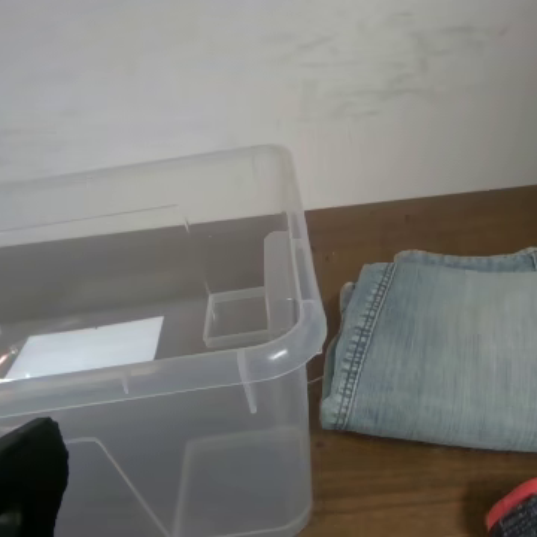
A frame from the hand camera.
Operator: What's the horizontal offset of the container at x=91, y=299 from the tool tip in this view?
Robot: 19.8 centimetres left
Operator: Report the depth value at the container at x=91, y=299.
Robot: around 46.7 centimetres
Operator: Along the line the hand is pointing, how far ahead of the fingertips does the denim at x=472, y=349 lie?
Robot: around 18.7 centimetres
Operator: What side-to-side motion aligns the claw with the denim at x=472, y=349?
Robot: 11.2 centimetres right
